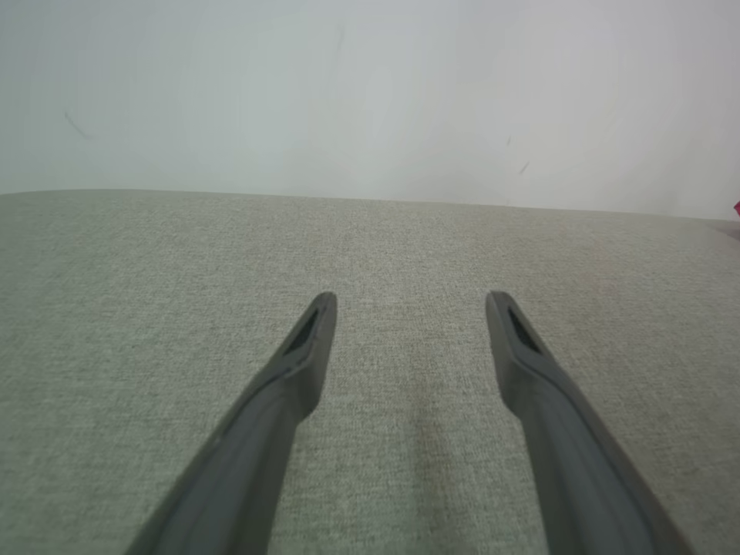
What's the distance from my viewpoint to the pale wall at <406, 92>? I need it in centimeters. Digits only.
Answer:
44.7
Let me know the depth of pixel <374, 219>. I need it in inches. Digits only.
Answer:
12.1
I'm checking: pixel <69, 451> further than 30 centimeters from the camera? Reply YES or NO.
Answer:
NO
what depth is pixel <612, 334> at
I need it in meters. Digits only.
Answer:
0.193
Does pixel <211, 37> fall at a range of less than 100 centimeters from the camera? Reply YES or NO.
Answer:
YES
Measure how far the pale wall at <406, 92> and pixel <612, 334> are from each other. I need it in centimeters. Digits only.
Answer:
37.1
